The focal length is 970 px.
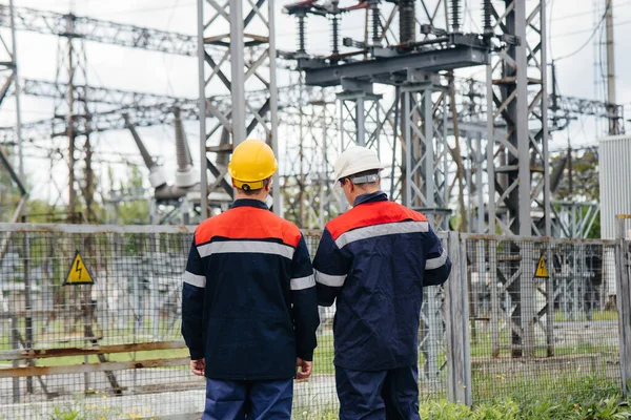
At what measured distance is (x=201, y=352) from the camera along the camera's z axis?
5.32 meters

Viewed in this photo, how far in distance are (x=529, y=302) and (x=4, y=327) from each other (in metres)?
5.54

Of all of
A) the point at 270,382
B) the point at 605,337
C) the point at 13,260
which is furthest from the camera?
the point at 605,337

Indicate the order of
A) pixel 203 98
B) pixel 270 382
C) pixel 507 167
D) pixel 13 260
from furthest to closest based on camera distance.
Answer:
1. pixel 507 167
2. pixel 203 98
3. pixel 13 260
4. pixel 270 382

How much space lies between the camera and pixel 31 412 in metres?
7.38

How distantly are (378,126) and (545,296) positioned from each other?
8061 mm

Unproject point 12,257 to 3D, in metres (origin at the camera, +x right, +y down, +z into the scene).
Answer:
(-2.23, 0.35, 7.14)

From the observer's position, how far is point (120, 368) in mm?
7434

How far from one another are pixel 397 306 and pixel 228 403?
115cm

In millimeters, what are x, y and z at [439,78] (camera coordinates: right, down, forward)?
(2090, -2232, 16453)

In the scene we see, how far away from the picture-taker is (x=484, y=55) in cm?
1518

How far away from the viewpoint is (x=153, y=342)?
7508 mm

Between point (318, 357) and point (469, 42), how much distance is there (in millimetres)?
7569

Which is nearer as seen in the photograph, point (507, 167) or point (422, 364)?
point (422, 364)

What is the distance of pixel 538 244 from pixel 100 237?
4915mm

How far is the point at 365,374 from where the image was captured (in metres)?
5.59

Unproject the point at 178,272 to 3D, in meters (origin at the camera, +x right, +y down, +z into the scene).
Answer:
(-1.10, 0.50, 7.79)

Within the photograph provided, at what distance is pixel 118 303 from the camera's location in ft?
24.8

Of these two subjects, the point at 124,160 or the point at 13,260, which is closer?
the point at 13,260

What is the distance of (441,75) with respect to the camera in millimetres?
17078

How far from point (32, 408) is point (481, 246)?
4550mm

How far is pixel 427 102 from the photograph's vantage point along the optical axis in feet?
53.1

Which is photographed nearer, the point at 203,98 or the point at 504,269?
the point at 504,269
